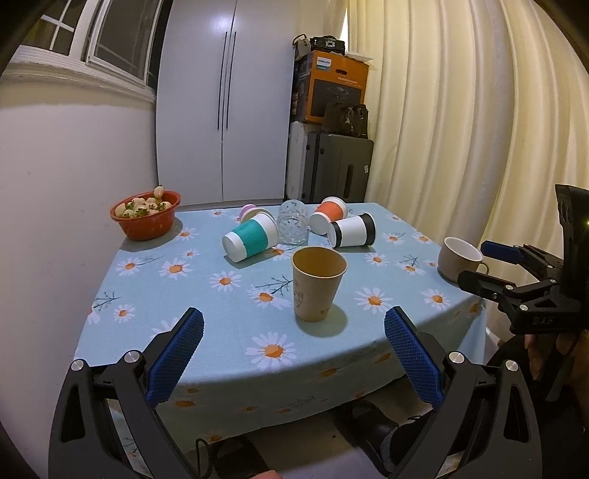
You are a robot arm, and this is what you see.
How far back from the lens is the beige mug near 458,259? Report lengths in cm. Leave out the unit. 36
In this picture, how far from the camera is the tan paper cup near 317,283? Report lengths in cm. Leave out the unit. 26
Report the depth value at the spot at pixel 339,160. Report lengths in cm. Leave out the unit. 129
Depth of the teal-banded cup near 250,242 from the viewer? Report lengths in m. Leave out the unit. 0.39
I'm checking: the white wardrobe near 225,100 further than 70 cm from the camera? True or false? True.
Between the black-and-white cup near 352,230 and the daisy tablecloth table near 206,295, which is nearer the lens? daisy tablecloth table
